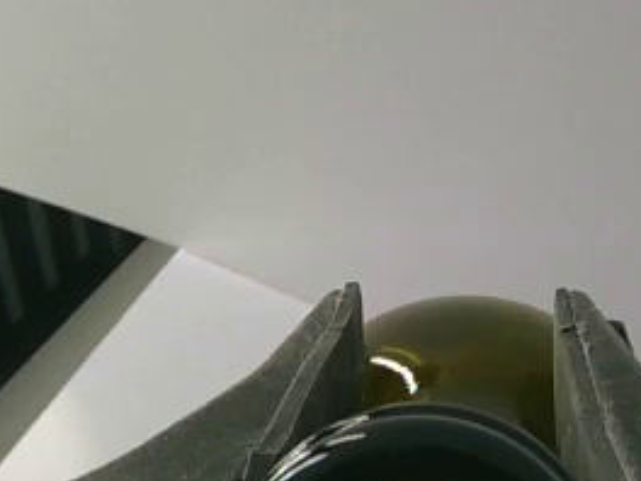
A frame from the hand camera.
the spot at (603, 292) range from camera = 86.1 cm
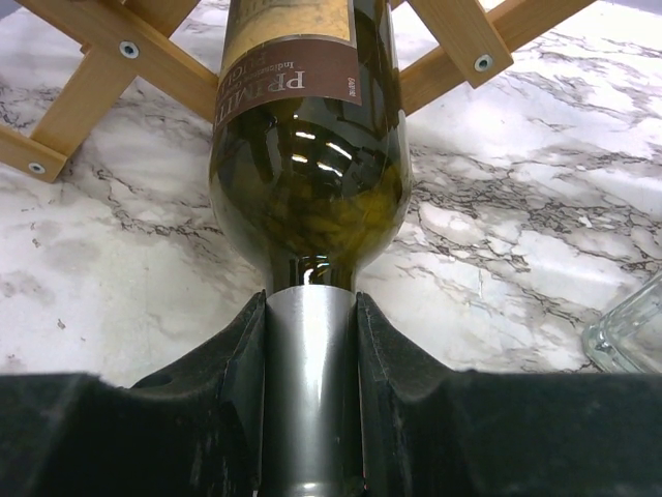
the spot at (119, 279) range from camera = 20.4 cm
